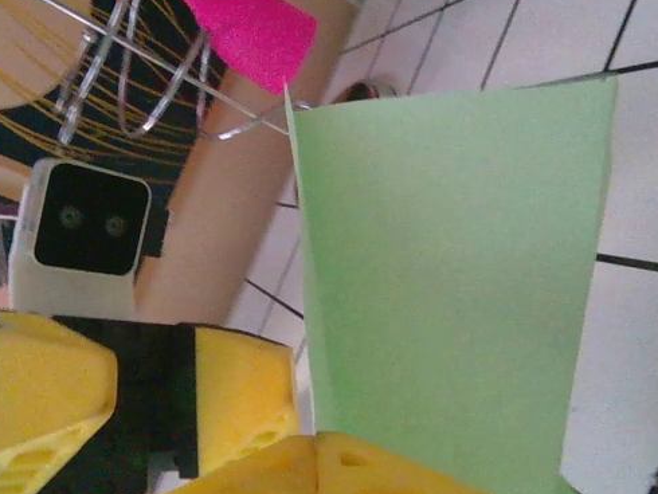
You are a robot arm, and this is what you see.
From the lens, the spot at (190, 100) is about 656 mm away.
Seen from the camera, the spot at (527, 164) lies at a depth of 104 mm.
The z-distance from the camera to the spot at (239, 333) is 210 mm.
Between the spot at (482, 326) and the spot at (653, 59), the one closer to the camera is the spot at (482, 326).
Taking depth into account, the spot at (523, 129) and the spot at (527, 164) are 7 mm apart.
